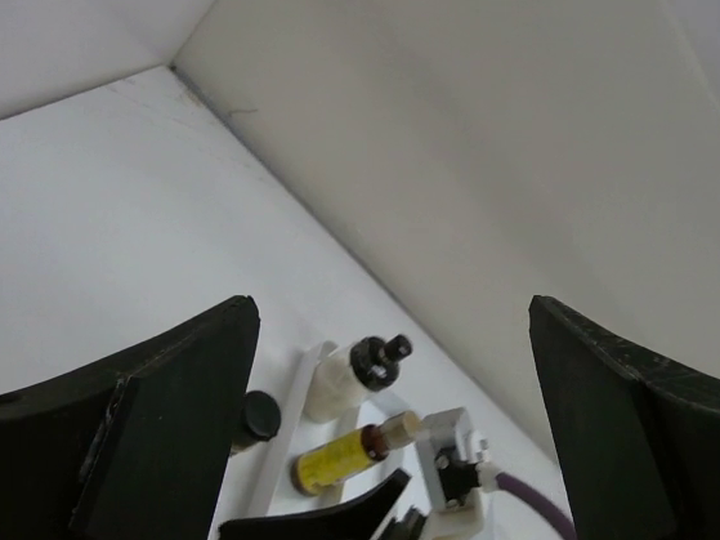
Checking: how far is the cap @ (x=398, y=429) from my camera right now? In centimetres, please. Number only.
45.0
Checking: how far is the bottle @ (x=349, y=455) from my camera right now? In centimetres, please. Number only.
47.0
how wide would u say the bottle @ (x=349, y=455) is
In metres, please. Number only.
0.035
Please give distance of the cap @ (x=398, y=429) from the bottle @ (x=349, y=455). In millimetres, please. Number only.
59
